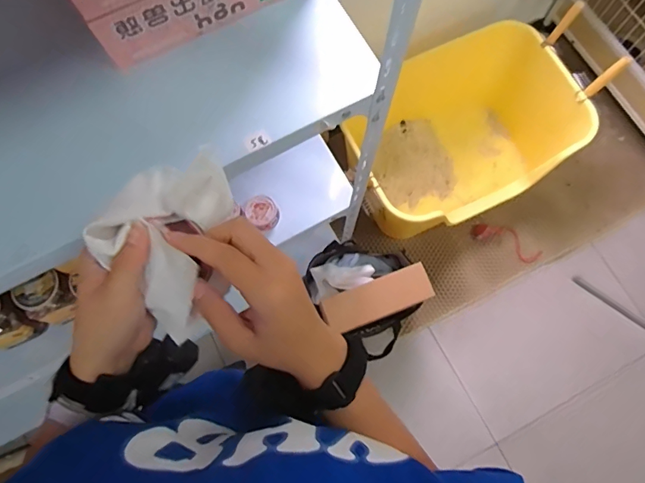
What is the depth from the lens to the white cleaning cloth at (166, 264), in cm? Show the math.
Edge pixels: (98, 264), (216, 156)
True span across the line of sight ≈ 11.5 cm
Span in the image = √((216 − 98)² + (264 − 156)²) = 160 px
Focal length ≈ 450 px
Depth = focal length × true span / span in the image = 450 × 11.5 / 160 = 32.3 cm
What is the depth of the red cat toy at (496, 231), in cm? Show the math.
Edge pixels: (474, 224), (540, 256)
True span across the line of sight ≈ 23.3 cm
Span in the image = √((540 − 474)² + (256 − 224)²) = 73 px
Depth = focal length × true span / span in the image = 450 × 23.3 / 73 = 143.6 cm
